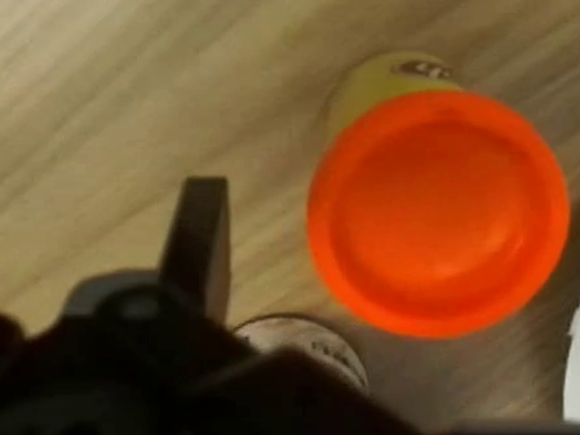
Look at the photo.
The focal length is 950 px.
Q: With the camera held level facing south, which way from centre lies the orange lid, east or west?
A: west
Q: Which side of centre, left or right, is the only one the orange lid is absent from?
A: left
